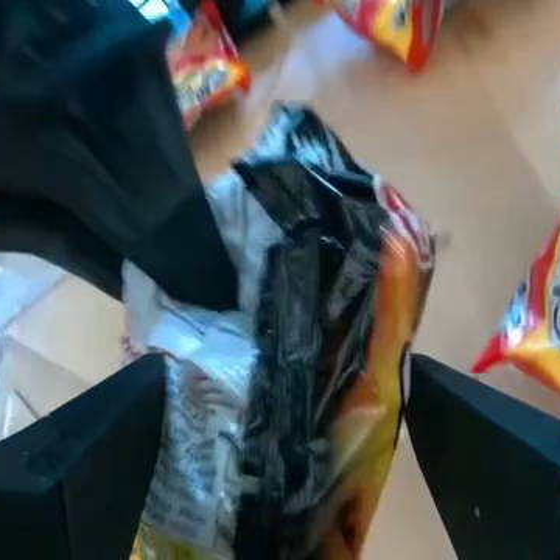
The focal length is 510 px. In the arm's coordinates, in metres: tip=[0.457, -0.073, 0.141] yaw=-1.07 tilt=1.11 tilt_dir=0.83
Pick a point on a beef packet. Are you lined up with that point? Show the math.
Beef packet: pixel (287, 383)
Going straight down, the gripper lands at: (453, 511)
Error right in the image ≈ 0.009 m, ignoring height (the point only appears left of the landing spot because of the viewpoint)
Error up in the image ≈ -0.012 m, ignoring height (the point only appears above the landing spot because of the viewpoint)
Image right, in the arm's axes = (cos(yaw), sin(yaw)) = (cos(-1.07), sin(-1.07)) = (0.480, -0.877)
Image up, in the arm's axes = (-sin(yaw), cos(yaw)) = (0.877, 0.480)
Move = error right · image right + error up · image up = 0.009 · (0.480, -0.877) + (-0.012) · (0.877, 0.480) = (-0.006, -0.014) m
New position = tip + move = (0.457, -0.073) + (-0.006, -0.014) = (0.451, -0.087) m
Length of the move = √((-0.006)² + (-0.014)²) = 0.015 m
Lined up (within 0.02 m)? 0.015 < 0.02, so yes
